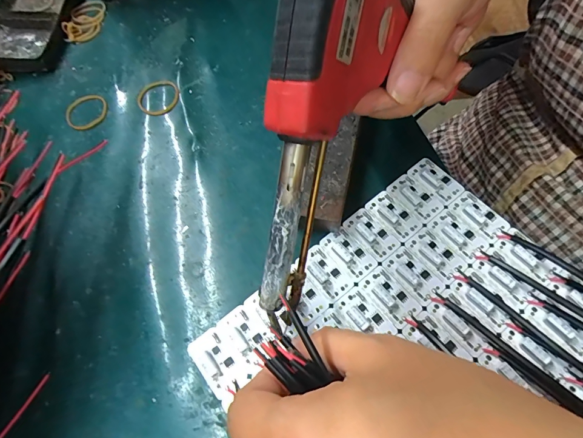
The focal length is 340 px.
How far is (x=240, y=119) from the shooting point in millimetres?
268

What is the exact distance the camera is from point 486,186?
10.64 inches

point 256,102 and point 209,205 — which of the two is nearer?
point 209,205

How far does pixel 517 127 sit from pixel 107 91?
1.075 feet

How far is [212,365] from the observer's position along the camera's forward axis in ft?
0.610

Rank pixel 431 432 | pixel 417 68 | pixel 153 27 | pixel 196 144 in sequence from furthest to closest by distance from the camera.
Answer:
pixel 153 27 > pixel 196 144 > pixel 417 68 > pixel 431 432

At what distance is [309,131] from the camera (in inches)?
5.58

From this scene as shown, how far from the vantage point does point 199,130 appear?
0.265 meters

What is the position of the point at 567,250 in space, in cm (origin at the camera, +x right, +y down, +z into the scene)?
(18.0, 2.0, 22.4)

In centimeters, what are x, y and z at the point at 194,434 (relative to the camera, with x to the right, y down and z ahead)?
(-5.0, 11.2, 17.9)

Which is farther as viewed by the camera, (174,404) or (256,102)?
(256,102)

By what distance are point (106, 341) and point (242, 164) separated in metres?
0.142

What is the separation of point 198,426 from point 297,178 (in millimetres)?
139

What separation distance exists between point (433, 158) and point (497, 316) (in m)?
0.109

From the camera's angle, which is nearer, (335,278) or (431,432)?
(431,432)

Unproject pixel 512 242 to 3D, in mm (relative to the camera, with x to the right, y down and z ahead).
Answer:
(132, 14, 205)

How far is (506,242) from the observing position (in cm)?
20.8

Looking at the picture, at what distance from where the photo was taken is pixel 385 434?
0.099 metres

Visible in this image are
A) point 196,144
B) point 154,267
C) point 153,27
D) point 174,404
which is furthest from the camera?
point 153,27

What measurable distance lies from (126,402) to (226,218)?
0.119m

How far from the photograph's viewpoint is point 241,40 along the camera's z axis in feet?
1.002

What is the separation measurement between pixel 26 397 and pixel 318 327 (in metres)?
0.166

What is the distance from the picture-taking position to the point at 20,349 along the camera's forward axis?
203 mm
